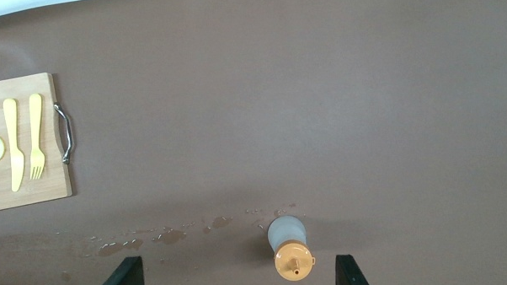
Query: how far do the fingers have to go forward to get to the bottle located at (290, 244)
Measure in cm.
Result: 29.1 cm
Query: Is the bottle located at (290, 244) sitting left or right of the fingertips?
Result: right
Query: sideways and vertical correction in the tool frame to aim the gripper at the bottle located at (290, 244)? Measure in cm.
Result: right by 5.3 cm, then down by 12.3 cm
